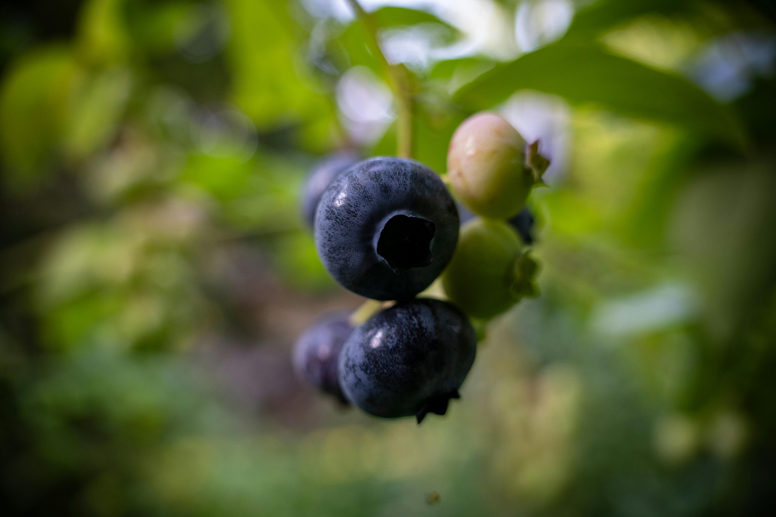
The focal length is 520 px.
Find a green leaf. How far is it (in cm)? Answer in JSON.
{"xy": [605, 88], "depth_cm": 7.5}
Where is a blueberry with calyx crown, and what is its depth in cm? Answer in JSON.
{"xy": [386, 228], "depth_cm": 4.8}
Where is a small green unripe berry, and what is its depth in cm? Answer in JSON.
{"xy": [492, 166], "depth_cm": 5.3}
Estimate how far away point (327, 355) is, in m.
0.066
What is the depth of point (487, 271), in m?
0.056
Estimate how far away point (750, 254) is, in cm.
9.1
